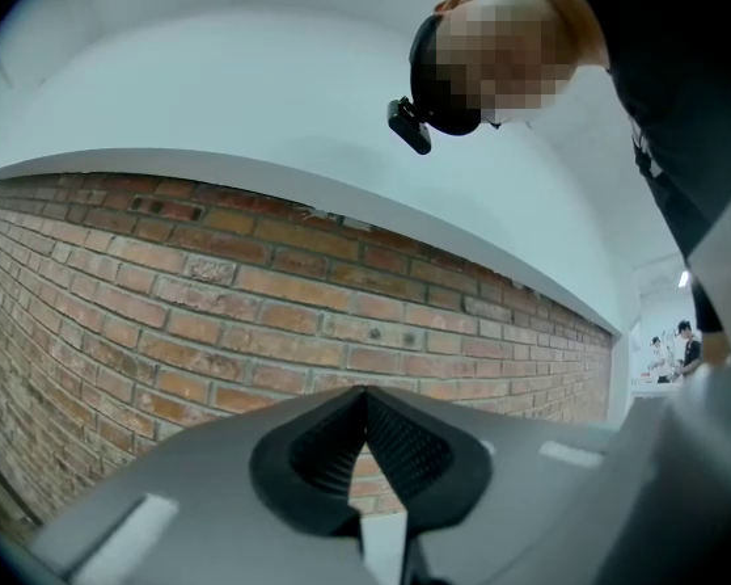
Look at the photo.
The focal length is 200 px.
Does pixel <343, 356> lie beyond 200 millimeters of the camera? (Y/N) Y.
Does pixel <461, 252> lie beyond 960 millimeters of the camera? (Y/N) N.
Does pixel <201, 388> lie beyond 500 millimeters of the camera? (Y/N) N.
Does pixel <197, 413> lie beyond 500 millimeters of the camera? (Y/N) N.
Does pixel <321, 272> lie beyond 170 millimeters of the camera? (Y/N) Y.
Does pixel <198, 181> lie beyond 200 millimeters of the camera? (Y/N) Y.
